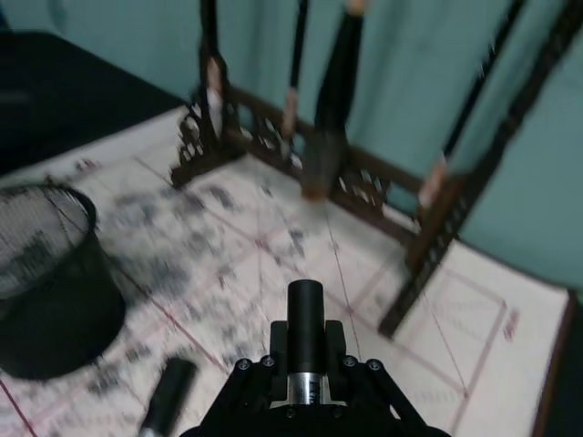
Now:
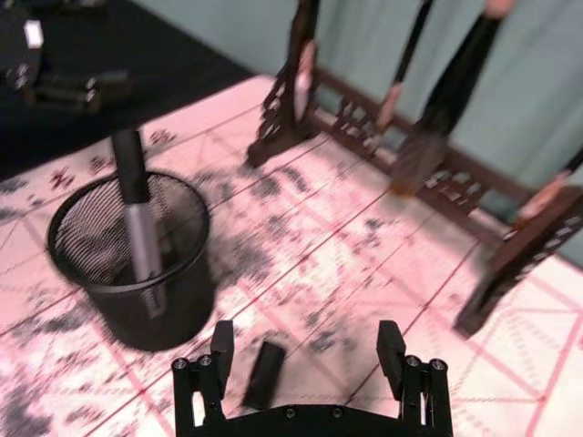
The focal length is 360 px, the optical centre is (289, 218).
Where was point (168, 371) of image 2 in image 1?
[63, 400]
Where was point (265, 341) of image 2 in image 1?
[174, 359]
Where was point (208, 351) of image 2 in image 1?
[111, 376]
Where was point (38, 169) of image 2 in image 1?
out of view
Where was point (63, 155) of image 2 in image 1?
out of view
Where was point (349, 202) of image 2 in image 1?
[275, 216]
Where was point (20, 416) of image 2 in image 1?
out of view
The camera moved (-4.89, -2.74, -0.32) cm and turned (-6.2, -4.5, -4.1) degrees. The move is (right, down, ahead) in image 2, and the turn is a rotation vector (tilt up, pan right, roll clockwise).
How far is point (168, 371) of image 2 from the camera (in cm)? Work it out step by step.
In image 1: (63, 400)
Lens distortion: small
Without the rotation = (63, 400) rotated by (6.2, 4.5, 4.1) degrees = (99, 333)
Disparity in x = 99 - 168 = -69 px
Pixels from centre = 99 - 289 = -190 px
Depth = (focal length × move right - pixels from centre × move ahead) / disparity = (360 × (-4.89) - (-190) × (-0.32)) / (-69) = (-1760.4 - 60.8) / (-69) = -1821.2 / (-69) = 26.4 cm
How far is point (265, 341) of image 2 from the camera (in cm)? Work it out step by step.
In image 1: (174, 359)
Lens distortion: small
Without the rotation = (174, 359) rotated by (6.2, 4.5, 4.1) degrees = (200, 306)
Disparity in x = 200 - 265 = -65 px
Pixels from centre = 200 - 289 = -89 px
Depth = (focal length × move right - pixels from centre × move ahead) / disparity = (360 × (-4.89) - (-89) × (-0.32)) / (-65) = (-1760.4 - 28.48) / (-65) = -1788.88 / (-65) = 27.5 cm
